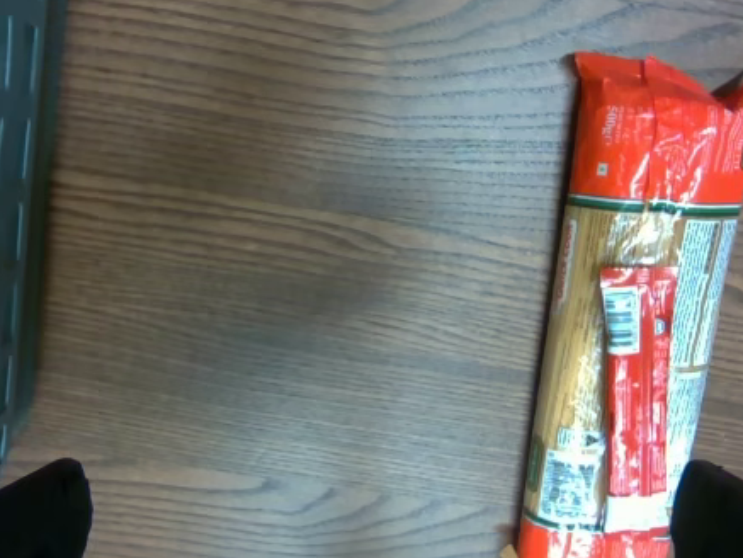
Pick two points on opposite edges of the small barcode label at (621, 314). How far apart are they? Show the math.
Real size ≈ 3.2 cm
Edges: (620, 288), (624, 355)
Size in the image = sqrt((624 - 620)^2 + (355 - 288)^2) = 67 px
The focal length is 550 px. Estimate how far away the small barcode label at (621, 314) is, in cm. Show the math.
Distance from the camera = focal length * real size / size in the image = 550 * 3.2 / 67 = 26.3 cm
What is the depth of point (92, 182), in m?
0.281
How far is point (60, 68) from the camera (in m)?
0.265
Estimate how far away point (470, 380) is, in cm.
31.3
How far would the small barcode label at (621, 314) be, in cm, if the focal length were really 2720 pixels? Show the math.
Distance from the camera = focal length * real size / size in the image = 2720 * 3.2 / 67 = 129.9 cm
